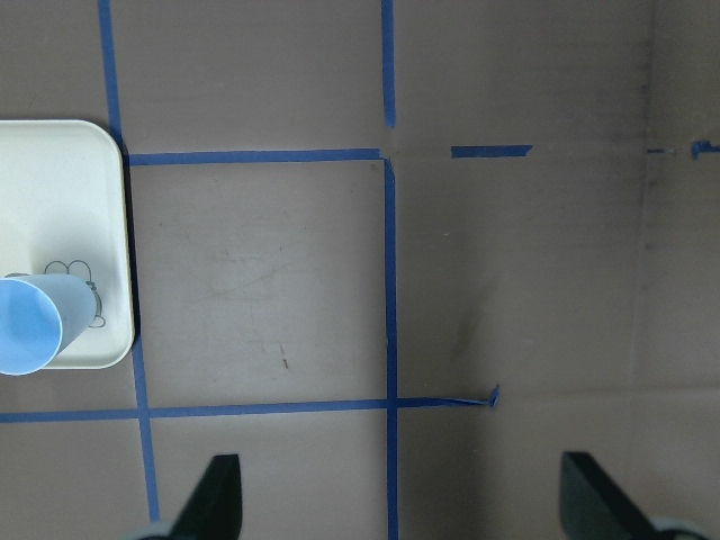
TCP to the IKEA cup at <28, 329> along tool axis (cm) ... 28.6
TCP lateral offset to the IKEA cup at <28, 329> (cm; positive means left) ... +30.1
